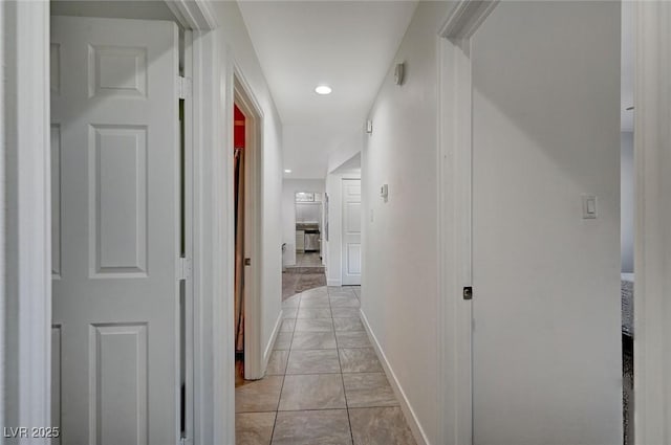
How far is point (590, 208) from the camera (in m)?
1.52
